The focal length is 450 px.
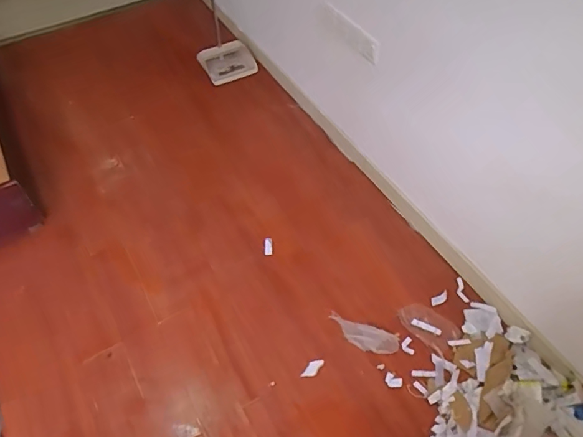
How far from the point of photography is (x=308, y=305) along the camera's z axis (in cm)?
158.3

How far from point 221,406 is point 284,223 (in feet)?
2.363

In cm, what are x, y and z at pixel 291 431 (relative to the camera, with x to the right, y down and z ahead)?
(-0.1, 65.2, 136.2)

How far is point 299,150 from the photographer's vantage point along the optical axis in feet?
6.877

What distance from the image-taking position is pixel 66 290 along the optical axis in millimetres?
1646

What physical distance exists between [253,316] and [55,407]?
677mm

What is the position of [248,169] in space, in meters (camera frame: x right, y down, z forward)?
(-0.194, -0.220, 1.999)

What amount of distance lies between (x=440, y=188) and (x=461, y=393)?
3.457 ft

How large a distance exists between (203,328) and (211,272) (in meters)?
0.218

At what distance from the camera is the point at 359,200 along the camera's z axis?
189.0 cm

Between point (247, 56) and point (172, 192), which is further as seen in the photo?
point (247, 56)

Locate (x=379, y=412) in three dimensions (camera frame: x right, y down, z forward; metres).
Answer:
(0.271, 0.600, 1.382)

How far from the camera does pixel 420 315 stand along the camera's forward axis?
157.4cm

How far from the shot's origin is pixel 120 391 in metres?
1.428

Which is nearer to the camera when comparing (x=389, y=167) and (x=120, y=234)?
(x=120, y=234)

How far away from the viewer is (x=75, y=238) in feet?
5.811

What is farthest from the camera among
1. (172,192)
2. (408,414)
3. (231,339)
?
(172,192)

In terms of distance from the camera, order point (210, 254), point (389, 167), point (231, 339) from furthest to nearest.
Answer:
point (389, 167) → point (210, 254) → point (231, 339)

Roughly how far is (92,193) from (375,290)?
1.256 meters

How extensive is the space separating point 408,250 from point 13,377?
142.2 cm

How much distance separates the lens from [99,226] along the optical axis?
1.809 meters

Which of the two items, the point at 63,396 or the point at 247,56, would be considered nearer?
the point at 63,396

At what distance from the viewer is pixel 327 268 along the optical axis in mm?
1650
